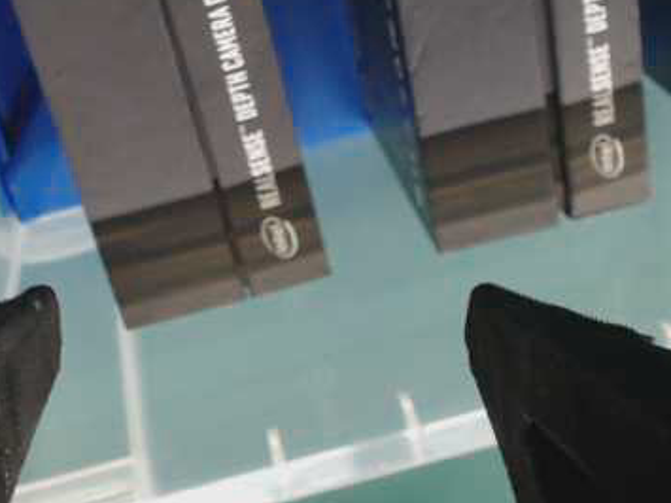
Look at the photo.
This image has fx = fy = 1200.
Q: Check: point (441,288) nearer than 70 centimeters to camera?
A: Yep
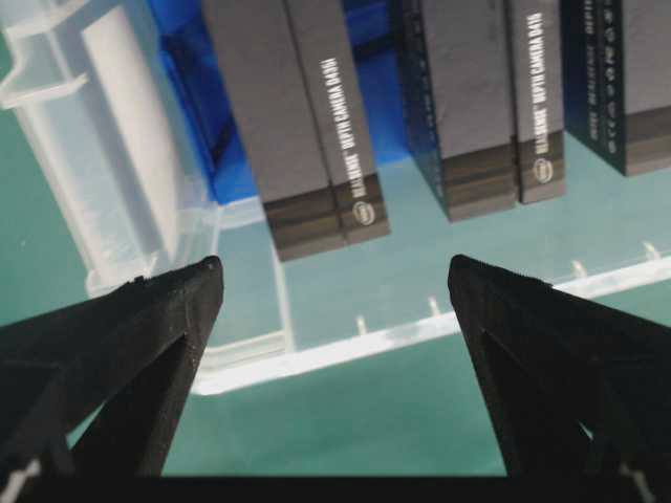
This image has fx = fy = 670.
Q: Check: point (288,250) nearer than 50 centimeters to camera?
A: Yep
